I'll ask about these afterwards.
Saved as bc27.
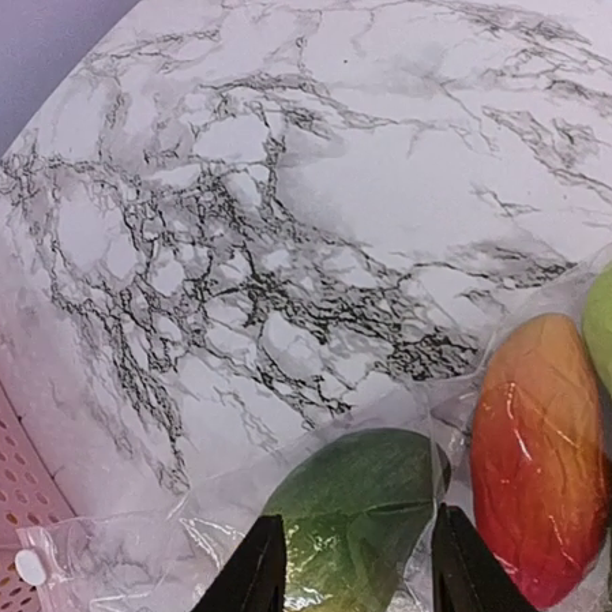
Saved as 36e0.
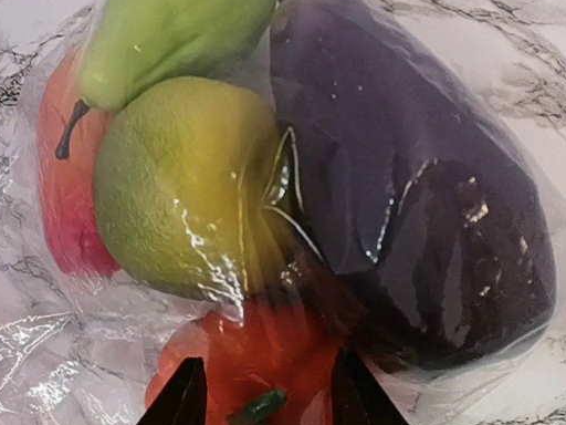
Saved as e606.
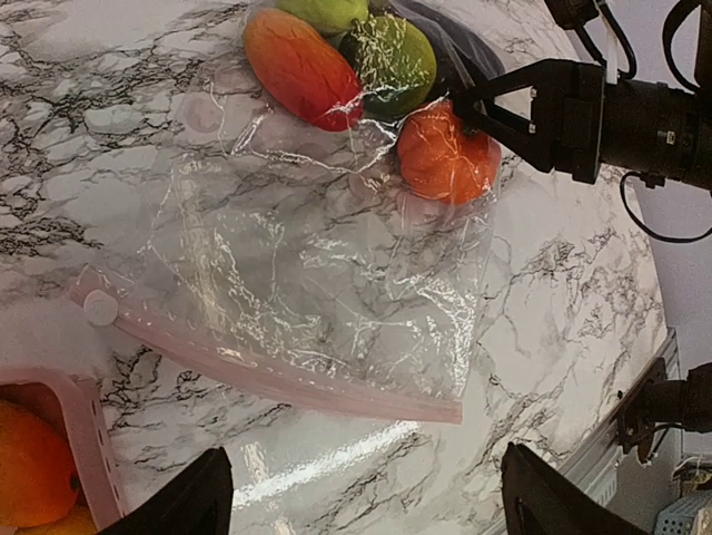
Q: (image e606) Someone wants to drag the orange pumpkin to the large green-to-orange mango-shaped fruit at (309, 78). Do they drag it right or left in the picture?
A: Left
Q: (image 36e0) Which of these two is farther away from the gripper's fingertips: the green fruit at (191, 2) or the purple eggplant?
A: The green fruit
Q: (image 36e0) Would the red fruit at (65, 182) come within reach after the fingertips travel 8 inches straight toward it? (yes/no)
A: Yes
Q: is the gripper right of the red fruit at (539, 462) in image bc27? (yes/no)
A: No
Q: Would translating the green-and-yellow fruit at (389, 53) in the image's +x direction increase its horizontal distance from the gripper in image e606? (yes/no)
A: Yes
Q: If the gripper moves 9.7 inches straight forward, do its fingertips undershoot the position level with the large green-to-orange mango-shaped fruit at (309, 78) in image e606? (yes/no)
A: No
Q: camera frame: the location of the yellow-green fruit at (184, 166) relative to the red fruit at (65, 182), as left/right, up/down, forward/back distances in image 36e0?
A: Right 2.1 inches; up 0.2 inches; back 1.5 inches
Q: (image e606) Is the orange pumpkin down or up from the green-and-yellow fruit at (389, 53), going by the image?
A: Down
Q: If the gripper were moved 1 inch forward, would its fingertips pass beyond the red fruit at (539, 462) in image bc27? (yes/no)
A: No
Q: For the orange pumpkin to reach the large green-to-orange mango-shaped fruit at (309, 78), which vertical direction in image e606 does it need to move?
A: Up
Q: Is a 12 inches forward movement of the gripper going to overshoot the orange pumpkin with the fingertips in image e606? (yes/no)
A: Yes
